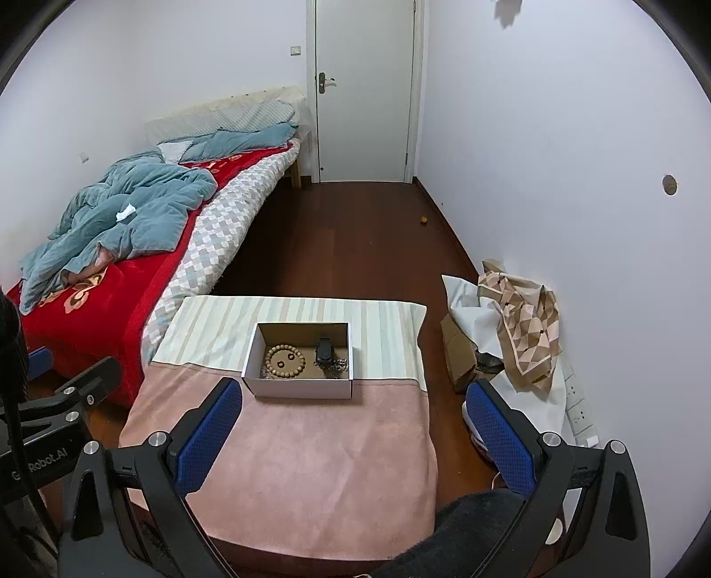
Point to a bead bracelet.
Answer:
(285,361)

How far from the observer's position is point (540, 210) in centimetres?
73.4

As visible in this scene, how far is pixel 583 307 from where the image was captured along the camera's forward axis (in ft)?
1.862

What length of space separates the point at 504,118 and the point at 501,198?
35.7 centimetres

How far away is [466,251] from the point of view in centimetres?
140.5

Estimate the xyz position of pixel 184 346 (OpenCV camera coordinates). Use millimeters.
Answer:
(-370, 96, 512)

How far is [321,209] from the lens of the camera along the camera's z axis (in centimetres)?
191.9

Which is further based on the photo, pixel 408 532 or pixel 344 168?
pixel 344 168

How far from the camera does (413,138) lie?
2027mm

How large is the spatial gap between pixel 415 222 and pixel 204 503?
1.855m

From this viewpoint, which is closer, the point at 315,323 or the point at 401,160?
the point at 315,323

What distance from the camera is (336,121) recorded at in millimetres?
1900

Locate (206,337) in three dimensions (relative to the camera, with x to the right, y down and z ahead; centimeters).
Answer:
(-32.1, 7.7, 53.5)

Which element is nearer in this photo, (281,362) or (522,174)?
(281,362)

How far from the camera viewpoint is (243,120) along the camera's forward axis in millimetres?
1711

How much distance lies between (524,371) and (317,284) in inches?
39.00

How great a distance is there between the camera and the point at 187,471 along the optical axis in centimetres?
6.1

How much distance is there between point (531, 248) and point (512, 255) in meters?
0.138
